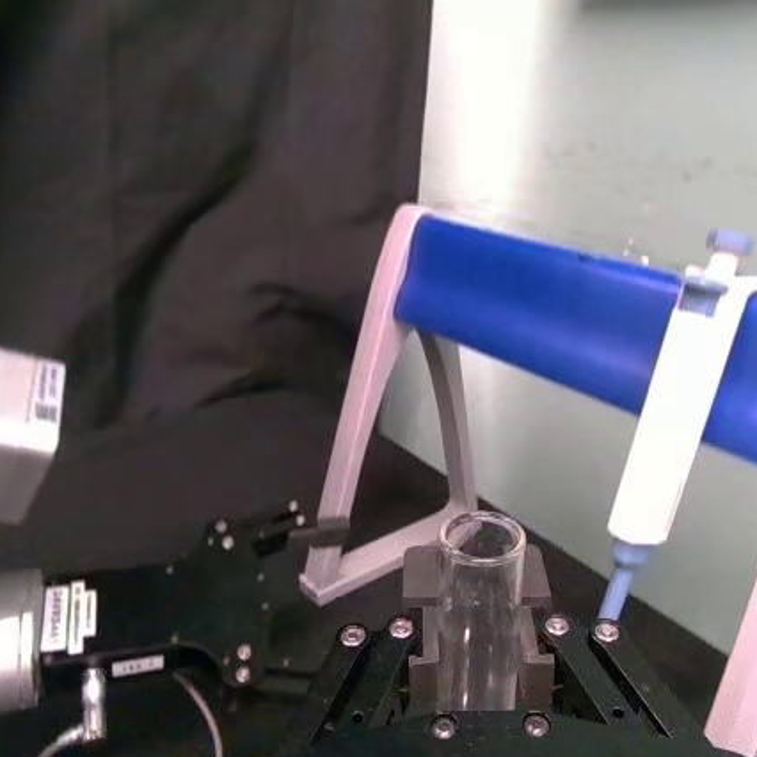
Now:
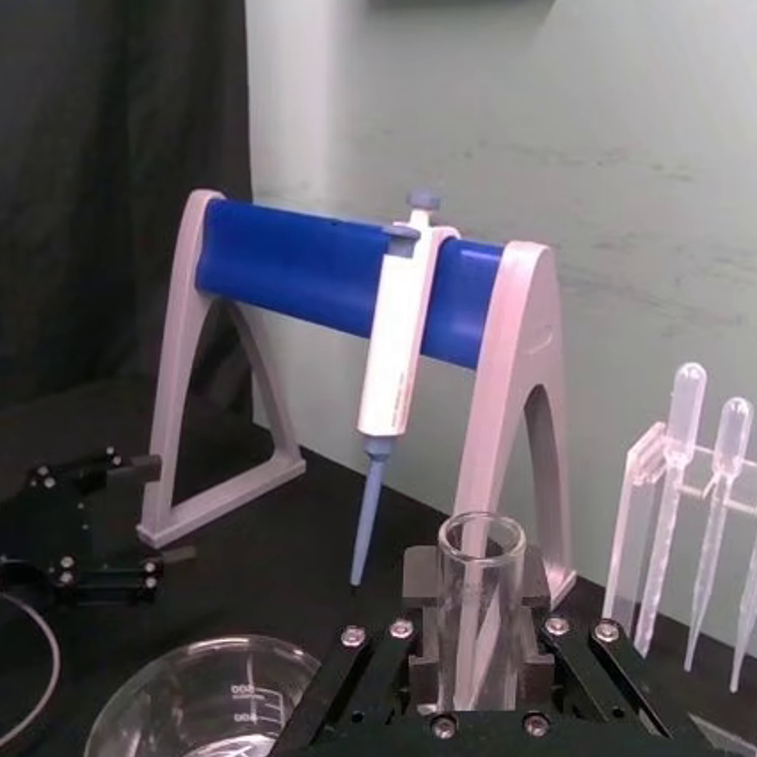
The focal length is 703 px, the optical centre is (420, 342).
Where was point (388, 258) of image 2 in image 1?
[678, 314]
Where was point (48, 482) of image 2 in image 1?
[226, 542]
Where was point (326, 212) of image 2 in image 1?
[506, 231]
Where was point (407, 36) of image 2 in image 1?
[625, 41]
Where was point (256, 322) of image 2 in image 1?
[451, 357]
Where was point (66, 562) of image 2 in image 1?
[243, 653]
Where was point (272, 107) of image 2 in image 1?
[458, 116]
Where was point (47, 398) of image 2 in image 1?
[210, 408]
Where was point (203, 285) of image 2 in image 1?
[403, 314]
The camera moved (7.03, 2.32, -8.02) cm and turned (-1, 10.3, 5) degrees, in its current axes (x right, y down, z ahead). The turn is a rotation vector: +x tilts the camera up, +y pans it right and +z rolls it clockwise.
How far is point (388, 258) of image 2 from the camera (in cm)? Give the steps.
Same point in image 1: (678, 314)
Lens distortion: small
Corrected for the turn = (678, 314) rotated by (1, -10.3, -5) degrees = (539, 287)
Shift in x = 539 - 388 = 151 px
Pixels from centre = 539 - 420 = 119 px
Depth = (focal length · move right - pixels from centre · move ahead) / shift = (703 · 7.03 - 119 · (-8.02)) / 151 = (4942.09 - (-954.38)) / 151 = 5896.47 / 151 = 39.0 cm
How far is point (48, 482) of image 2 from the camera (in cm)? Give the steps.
Same point in image 1: (226, 542)
Lens distortion: small
Corrected for the turn = (226, 542) rotated by (1, -10.3, -5) degrees = (102, 565)
Shift in y = 565 - 482 = 83 px
Pixels from centre = 565 - 342 = 223 px
Depth = (focal length · move down - pixels from centre · move ahead) / shift = (703 · 2.32 - 223 · (-8.02)) / 83 = (1630.96 - (-1788.46)) / 83 = 3419.42 / 83 = 41.2 cm
